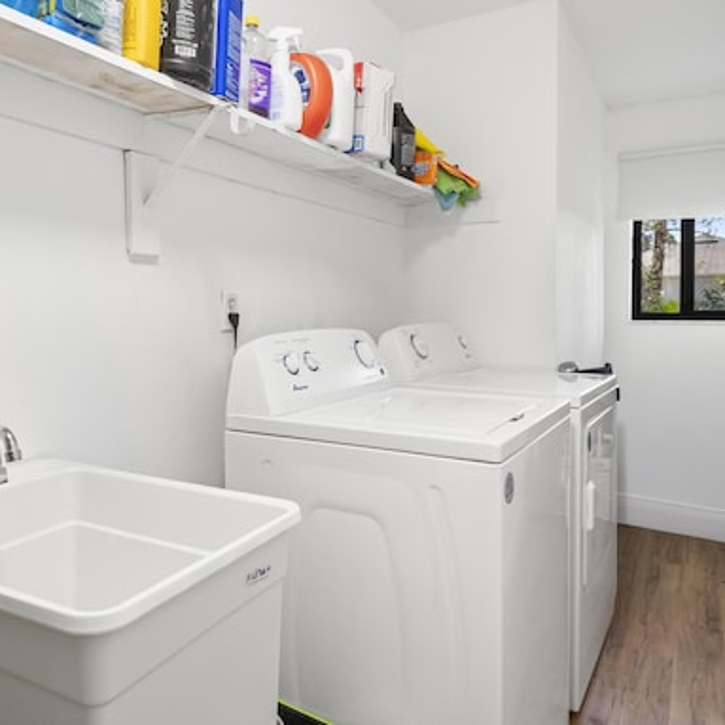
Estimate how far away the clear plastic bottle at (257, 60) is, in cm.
156.0
